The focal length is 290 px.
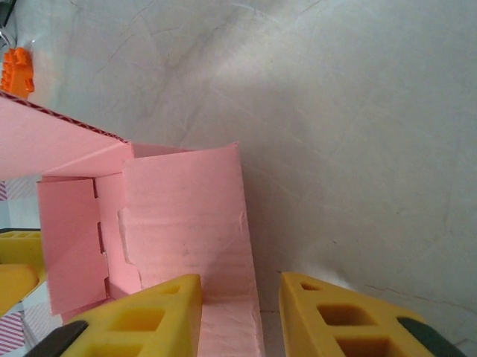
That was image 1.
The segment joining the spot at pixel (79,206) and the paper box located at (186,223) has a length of 164 millimetres.
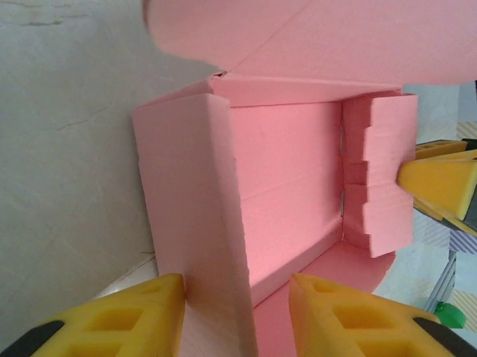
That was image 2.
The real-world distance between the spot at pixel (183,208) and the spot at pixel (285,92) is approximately 67 millimetres.
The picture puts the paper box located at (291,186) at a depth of 158 millimetres.
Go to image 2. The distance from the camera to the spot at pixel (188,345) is 96 millimetres.
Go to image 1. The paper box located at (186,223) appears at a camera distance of 91 millimetres.
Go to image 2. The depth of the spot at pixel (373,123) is 170 millimetres.
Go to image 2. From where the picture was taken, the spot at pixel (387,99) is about 169 millimetres away.
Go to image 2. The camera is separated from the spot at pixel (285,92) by 118 millimetres.
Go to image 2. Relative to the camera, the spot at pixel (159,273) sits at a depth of 103 millimetres.
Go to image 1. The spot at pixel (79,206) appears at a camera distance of 219 millimetres.
